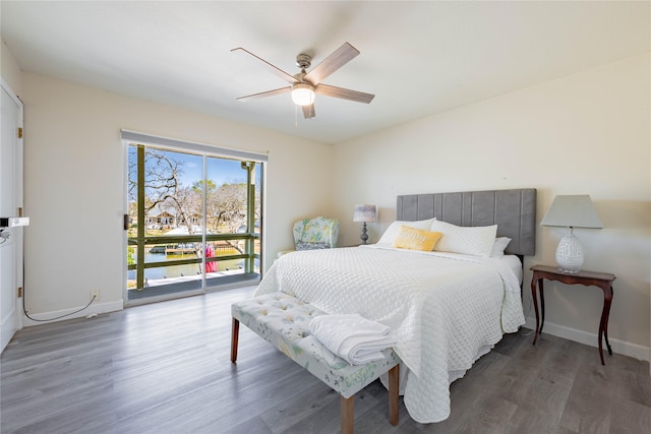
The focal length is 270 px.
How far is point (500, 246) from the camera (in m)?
2.751
